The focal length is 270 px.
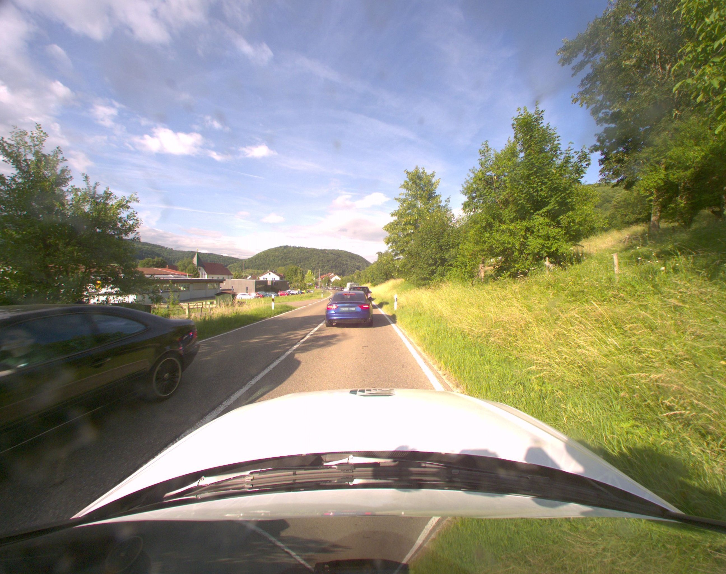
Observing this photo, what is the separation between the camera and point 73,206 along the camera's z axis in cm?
664

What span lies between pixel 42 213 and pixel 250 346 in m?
5.62

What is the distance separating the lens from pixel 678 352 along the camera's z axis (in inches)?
136

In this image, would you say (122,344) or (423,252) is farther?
(423,252)

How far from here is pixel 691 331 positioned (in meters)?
3.75

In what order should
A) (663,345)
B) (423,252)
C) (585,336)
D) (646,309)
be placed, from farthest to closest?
(423,252) → (646,309) → (585,336) → (663,345)

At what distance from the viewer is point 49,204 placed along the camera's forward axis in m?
6.24

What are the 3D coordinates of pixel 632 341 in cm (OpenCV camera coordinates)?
(391, 82, 402)

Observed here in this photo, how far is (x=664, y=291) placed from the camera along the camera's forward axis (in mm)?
4950

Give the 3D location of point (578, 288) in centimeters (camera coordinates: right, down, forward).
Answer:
(570, 9, 736)

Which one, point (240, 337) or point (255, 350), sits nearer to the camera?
point (255, 350)

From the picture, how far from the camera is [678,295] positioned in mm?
4542

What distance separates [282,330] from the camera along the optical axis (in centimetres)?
972

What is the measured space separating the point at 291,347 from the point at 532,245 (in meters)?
9.46

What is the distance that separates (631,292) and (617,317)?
189 centimetres

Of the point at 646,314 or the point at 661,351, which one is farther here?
the point at 646,314

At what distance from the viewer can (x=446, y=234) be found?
23.2m

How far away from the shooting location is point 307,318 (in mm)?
13607

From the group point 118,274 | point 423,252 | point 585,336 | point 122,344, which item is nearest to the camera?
point 122,344

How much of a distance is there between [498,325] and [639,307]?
8.36 ft

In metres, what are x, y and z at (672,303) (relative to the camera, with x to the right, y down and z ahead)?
(5.01, 0.29, 4.47)

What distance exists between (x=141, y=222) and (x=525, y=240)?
14428mm

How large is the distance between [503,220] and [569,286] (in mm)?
5827
